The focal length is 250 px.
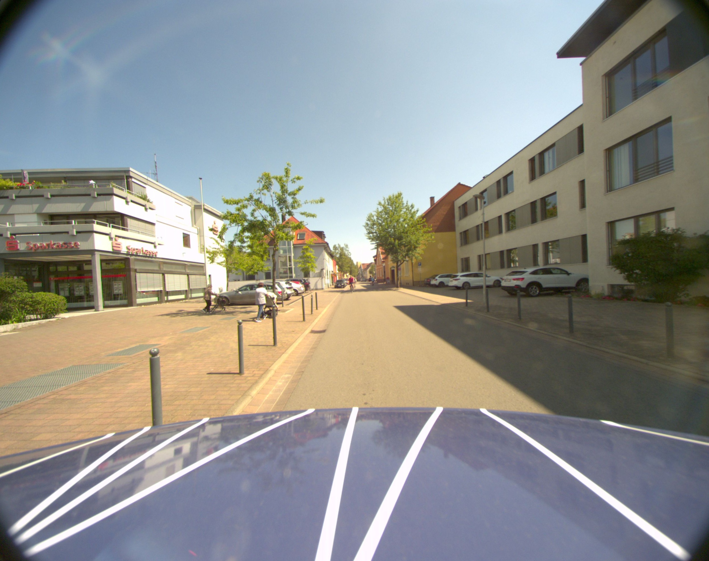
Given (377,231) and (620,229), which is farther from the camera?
(377,231)

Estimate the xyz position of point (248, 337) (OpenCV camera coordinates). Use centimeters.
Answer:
(-328, 165, 760)

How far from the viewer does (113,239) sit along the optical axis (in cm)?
1483

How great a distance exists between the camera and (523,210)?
2004cm

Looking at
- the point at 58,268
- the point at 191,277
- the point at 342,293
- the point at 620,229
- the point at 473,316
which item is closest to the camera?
the point at 473,316

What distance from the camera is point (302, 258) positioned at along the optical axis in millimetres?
32050

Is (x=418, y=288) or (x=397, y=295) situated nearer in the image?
(x=397, y=295)

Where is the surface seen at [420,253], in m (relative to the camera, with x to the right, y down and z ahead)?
(7.89, -3.63, 30.26)

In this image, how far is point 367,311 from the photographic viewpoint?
40.9ft

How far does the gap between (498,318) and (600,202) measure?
835 cm

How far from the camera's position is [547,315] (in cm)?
873

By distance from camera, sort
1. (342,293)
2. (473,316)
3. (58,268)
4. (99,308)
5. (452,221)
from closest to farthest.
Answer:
(473,316), (99,308), (58,268), (342,293), (452,221)

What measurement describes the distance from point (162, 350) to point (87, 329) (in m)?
6.55

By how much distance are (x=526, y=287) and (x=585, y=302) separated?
2.51m

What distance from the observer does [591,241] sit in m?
11.9

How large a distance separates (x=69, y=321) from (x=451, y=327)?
54.6 ft

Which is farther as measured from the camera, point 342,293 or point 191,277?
point 342,293

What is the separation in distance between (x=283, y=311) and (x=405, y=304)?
6.84m

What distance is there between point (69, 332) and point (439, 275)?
26.5m

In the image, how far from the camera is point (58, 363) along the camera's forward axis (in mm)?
5448

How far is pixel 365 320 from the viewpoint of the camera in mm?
9773

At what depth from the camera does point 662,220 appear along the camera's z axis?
9.57 m

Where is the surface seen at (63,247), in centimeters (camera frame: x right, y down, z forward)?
(-1605, -196, 1368)
